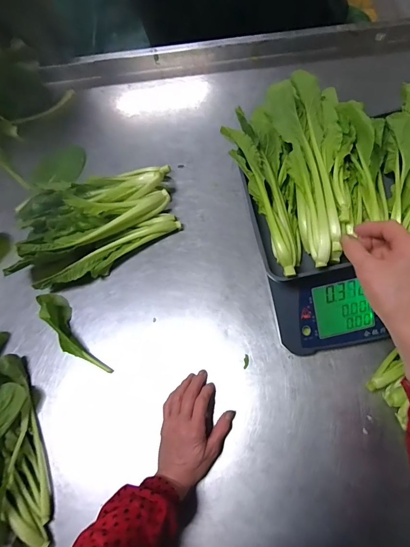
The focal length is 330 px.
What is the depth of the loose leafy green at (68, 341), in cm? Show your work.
Endpoints: (54, 293), (106, 372)
Actual span ≈ 16.1 cm
Apparent span = √((106 - 54)² + (372 - 293)²) = 95 px
Depth = focal length · actual span / apparent span = 330 · 16.1 / 95 = 55.9 cm
